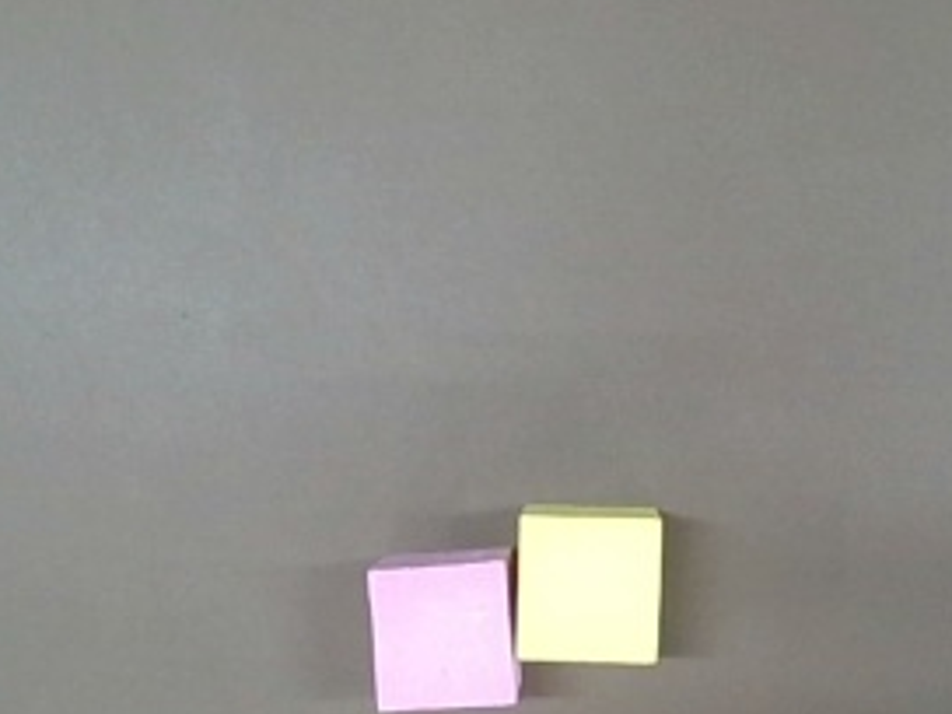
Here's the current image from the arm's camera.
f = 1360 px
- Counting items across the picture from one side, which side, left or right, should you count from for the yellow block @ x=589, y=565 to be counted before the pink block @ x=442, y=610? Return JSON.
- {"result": "right"}
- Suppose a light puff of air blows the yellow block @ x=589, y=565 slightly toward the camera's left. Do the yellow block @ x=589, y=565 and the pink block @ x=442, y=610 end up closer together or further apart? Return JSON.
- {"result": "closer together"}
